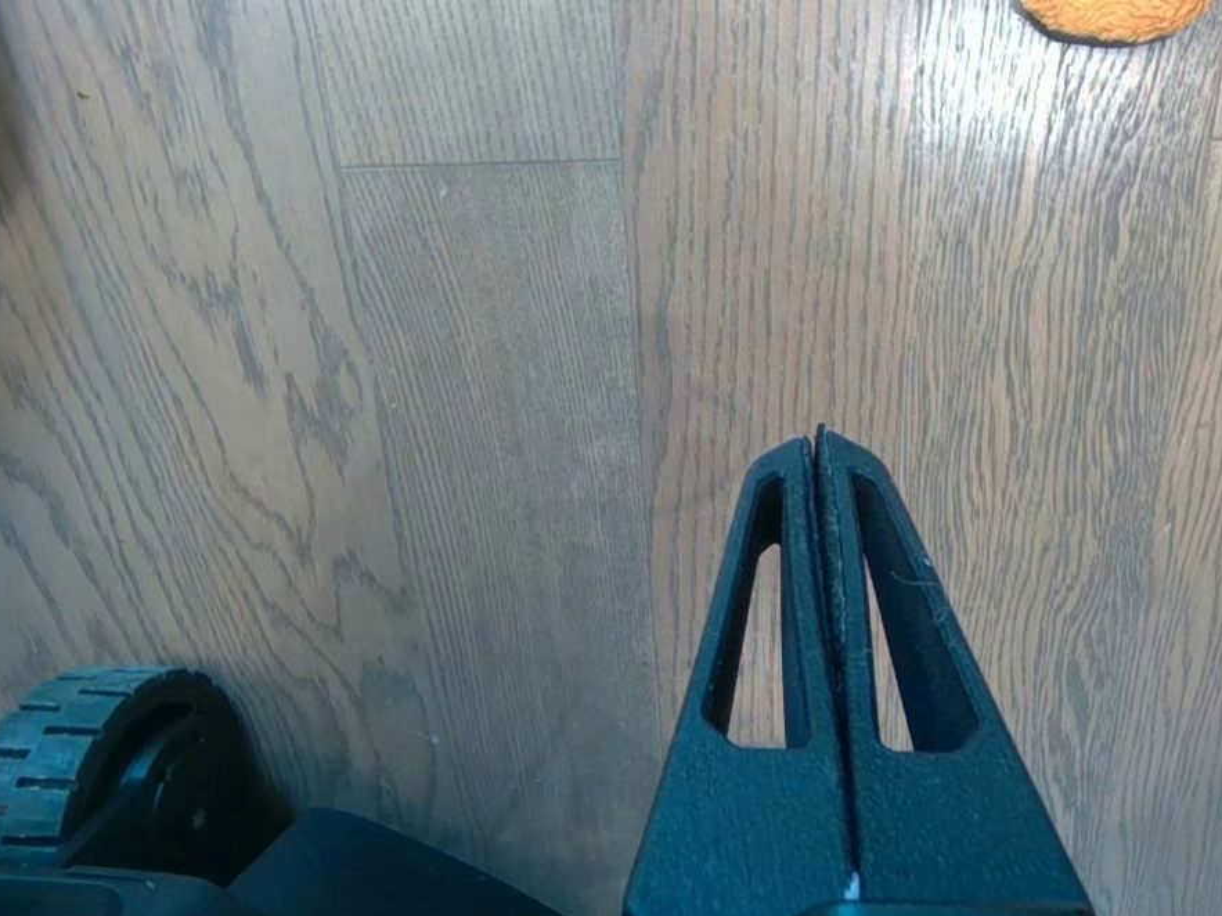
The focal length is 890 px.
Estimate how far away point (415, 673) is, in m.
0.495
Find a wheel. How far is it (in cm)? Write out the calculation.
Location: (58, 752)
Endpoints: (23, 697), (105, 802)
Size in the image = √((105 - 23)² + (802 - 697)²) = 133 px
True size ≈ 6.4 cm
Depth = focal length × true size / size in the image = 890 × 6.4 / 133 = 42.8 cm
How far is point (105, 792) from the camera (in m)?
0.405
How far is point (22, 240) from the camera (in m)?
0.416
